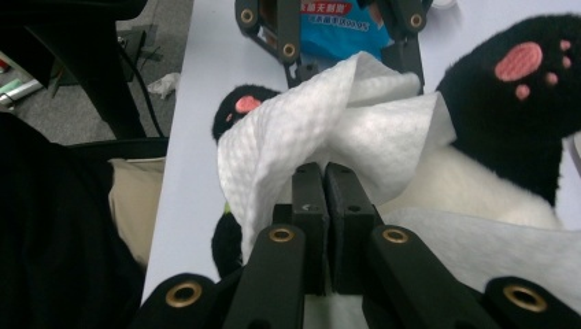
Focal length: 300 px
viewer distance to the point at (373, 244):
6.7 cm
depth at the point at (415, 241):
6.6 cm
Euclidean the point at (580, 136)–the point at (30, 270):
46.9 cm
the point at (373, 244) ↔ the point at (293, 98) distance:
5.2 cm
